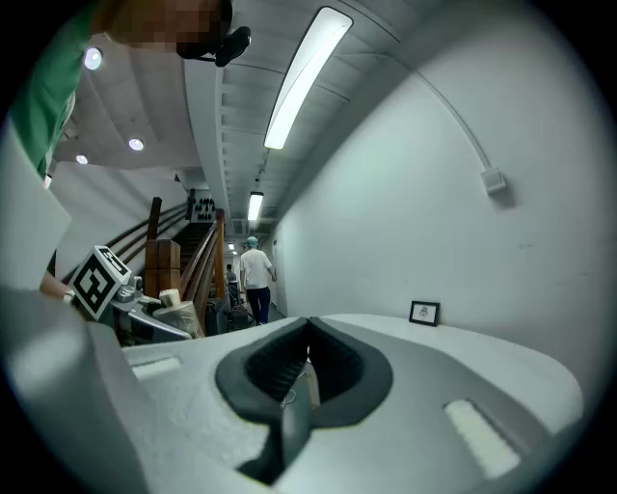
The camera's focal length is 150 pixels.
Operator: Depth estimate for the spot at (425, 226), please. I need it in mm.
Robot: around 619 mm
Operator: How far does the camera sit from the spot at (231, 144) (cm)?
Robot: around 149.5 cm
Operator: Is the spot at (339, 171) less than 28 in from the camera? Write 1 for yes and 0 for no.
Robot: 0
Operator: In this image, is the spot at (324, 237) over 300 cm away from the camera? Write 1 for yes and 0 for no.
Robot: 0
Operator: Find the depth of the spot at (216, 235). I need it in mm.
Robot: around 2198 mm
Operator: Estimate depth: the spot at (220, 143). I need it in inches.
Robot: around 52.3 in
